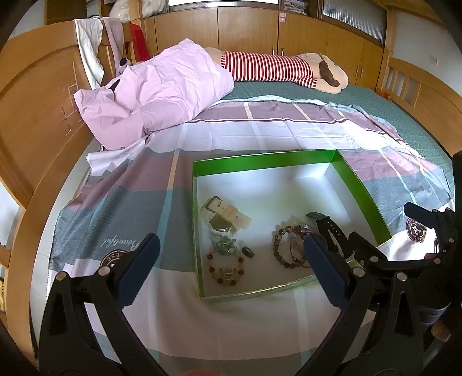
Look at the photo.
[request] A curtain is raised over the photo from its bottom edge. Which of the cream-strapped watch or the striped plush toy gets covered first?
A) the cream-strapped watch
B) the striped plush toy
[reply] A
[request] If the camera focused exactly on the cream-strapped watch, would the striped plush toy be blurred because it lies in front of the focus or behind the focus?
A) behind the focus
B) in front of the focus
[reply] A
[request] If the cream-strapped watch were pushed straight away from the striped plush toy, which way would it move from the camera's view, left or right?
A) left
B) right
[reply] A
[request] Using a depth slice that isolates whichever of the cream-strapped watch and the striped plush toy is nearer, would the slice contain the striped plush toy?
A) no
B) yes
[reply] A
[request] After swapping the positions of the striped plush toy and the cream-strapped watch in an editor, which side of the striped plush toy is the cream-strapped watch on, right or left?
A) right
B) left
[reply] A
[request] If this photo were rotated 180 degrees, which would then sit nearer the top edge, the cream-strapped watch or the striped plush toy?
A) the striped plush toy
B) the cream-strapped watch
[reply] B
